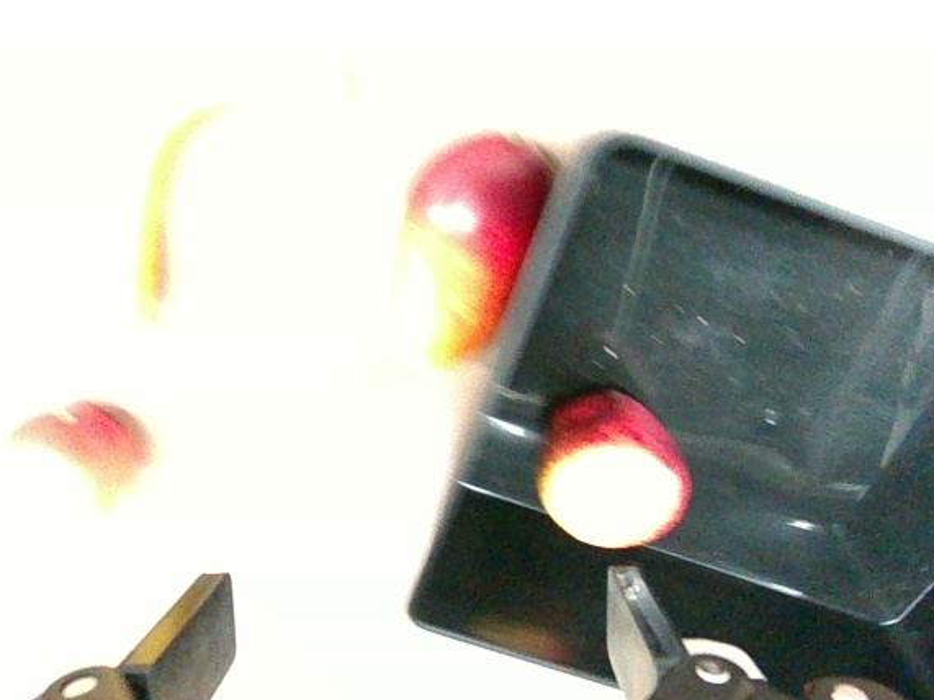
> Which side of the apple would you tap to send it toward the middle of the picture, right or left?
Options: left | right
right
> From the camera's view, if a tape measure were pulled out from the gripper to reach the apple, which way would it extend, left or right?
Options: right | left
right
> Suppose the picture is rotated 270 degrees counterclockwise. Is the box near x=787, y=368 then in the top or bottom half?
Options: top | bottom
bottom
